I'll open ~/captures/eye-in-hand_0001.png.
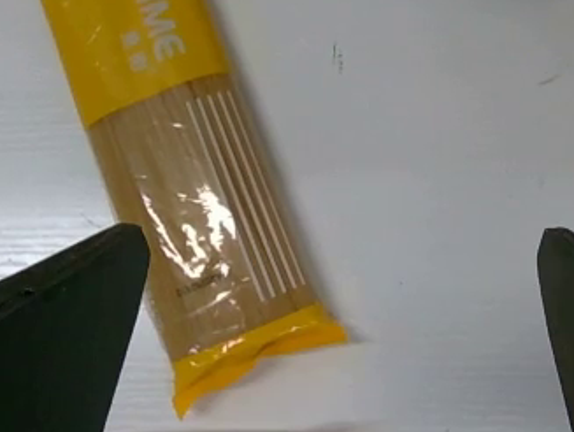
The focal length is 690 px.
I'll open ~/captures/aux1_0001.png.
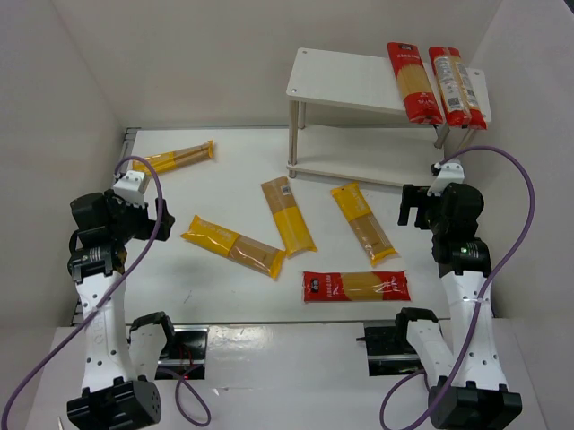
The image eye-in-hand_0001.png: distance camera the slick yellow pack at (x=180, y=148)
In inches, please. 14.0 in
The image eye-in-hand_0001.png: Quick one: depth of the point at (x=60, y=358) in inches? 4.7 in
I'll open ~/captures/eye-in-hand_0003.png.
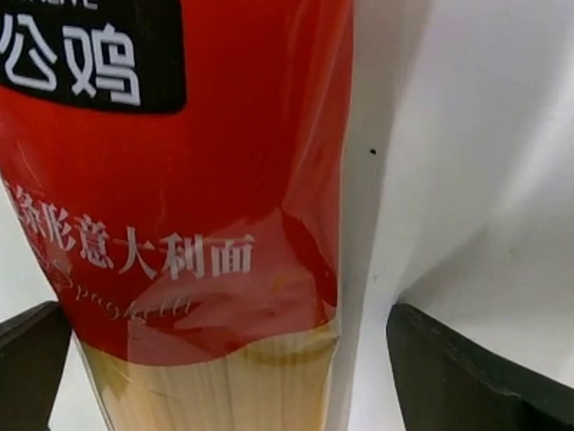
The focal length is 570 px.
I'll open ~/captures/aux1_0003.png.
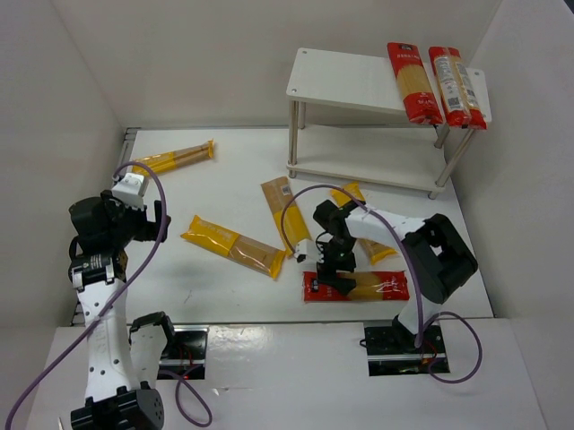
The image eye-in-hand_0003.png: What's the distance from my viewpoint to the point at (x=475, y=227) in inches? 4.9 in
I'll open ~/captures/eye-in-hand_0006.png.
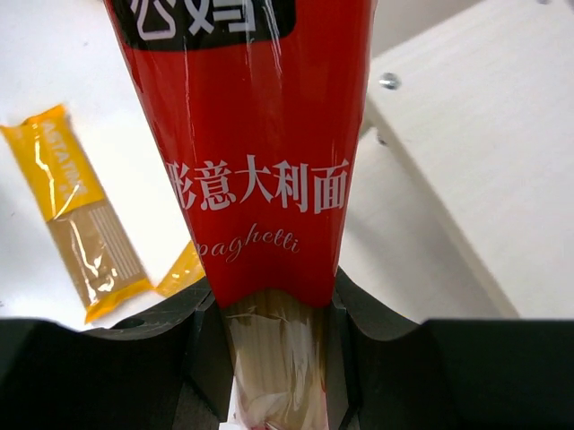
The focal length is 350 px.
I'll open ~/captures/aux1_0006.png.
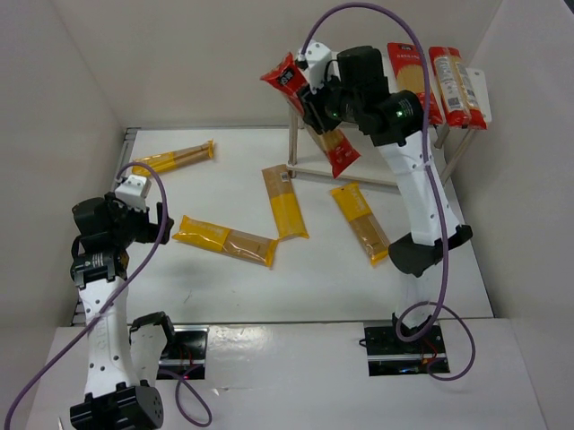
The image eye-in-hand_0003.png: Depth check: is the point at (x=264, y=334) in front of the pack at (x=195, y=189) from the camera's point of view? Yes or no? no
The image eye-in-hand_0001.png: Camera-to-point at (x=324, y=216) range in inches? 14.7 in
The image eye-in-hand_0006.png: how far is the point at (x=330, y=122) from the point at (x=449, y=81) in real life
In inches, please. 8.4 in
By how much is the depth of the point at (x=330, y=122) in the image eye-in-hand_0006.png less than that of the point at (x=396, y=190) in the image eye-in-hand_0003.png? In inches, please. 2.1 in
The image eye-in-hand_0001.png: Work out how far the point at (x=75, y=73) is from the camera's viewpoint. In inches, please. 14.7 in
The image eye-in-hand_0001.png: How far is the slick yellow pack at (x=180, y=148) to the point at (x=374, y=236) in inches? 4.4 in
